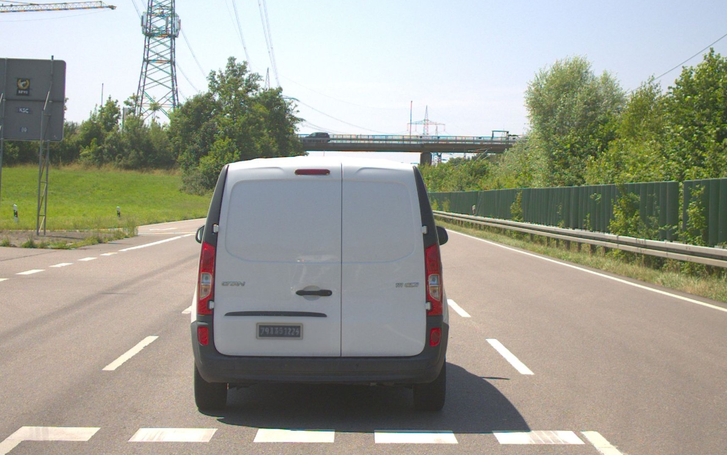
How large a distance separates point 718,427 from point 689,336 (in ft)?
21.1

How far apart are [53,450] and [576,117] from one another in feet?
171

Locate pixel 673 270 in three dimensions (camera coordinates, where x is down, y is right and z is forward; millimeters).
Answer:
(847, 6056, 28416)

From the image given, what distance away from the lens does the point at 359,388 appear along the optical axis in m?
9.33

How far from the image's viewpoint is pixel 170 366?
42.0 ft

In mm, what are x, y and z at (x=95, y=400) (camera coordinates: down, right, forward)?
(1269, -1984, 10747)

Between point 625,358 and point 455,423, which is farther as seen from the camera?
point 625,358

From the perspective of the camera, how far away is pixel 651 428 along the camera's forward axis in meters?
9.71

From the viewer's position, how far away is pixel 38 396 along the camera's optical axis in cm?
1085

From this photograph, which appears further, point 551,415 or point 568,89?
point 568,89

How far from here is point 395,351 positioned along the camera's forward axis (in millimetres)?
9447

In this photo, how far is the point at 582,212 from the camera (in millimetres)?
42712

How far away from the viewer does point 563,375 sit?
40.8 feet

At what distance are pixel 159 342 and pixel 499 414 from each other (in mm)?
5578

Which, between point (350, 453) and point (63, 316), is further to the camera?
point (63, 316)

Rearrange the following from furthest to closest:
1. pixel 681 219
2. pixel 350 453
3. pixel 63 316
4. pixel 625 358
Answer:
pixel 681 219
pixel 63 316
pixel 625 358
pixel 350 453

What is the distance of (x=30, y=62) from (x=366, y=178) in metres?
37.5

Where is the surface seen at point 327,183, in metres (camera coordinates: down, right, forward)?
(-0.29, -0.24, 9.50)

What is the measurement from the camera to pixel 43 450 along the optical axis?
8.68 m

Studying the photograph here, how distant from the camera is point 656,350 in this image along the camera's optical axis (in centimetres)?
1479

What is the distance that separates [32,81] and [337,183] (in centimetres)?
3732

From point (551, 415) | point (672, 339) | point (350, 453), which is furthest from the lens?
point (672, 339)

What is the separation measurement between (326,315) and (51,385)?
3.01 m
